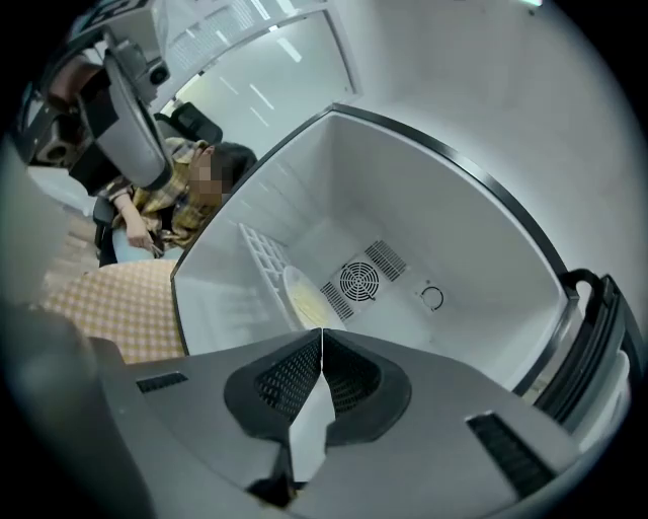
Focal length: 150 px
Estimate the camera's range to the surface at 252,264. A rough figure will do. 0.34 m
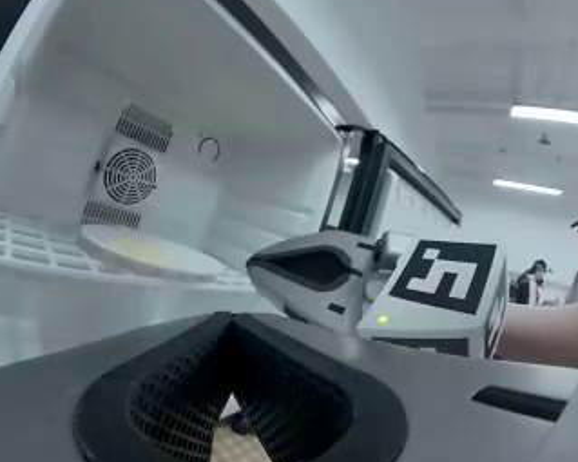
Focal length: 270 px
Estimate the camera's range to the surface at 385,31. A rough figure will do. 2.33 m
